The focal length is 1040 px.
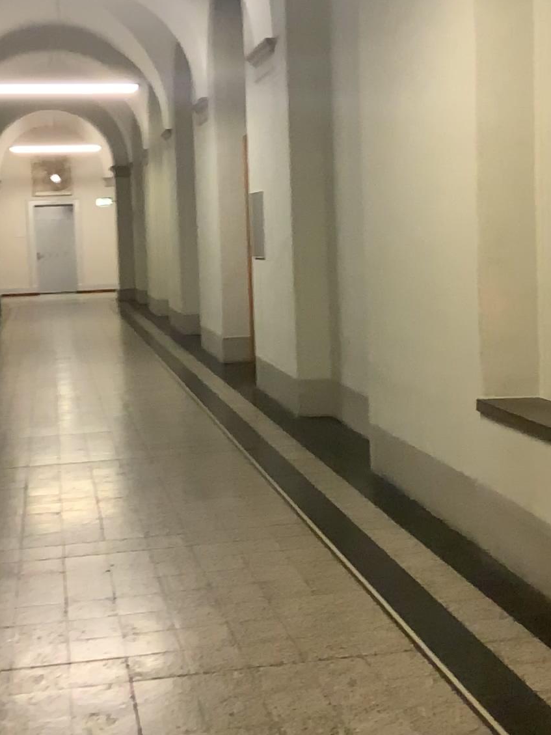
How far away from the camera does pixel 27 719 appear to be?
324 centimetres

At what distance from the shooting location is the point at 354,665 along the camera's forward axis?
360cm

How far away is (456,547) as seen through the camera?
4815 millimetres

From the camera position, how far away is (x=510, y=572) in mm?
4425

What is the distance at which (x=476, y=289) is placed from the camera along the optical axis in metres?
4.81

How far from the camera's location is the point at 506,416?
4448 millimetres

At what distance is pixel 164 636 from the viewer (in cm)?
387

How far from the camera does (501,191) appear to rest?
471cm

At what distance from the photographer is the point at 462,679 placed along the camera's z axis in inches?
137
